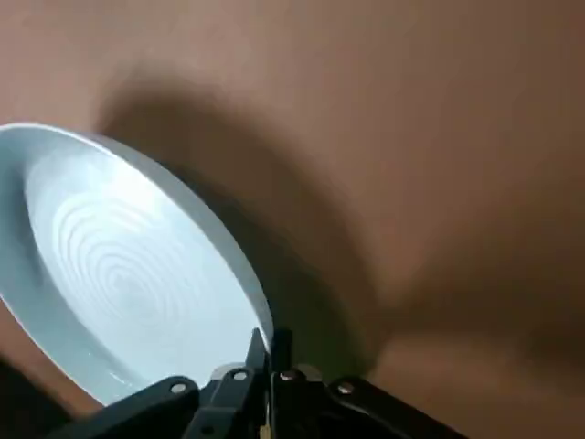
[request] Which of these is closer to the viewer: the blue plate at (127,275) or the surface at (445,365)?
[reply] the surface at (445,365)
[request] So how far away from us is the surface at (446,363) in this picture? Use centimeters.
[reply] Depth: 14.0 cm.
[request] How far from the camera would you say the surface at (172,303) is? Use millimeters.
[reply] Close to 174 mm.
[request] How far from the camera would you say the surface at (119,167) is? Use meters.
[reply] Maybe 0.139 m.
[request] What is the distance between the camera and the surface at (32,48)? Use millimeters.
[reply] Roughly 163 mm.
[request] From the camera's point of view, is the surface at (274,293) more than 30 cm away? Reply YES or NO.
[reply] NO
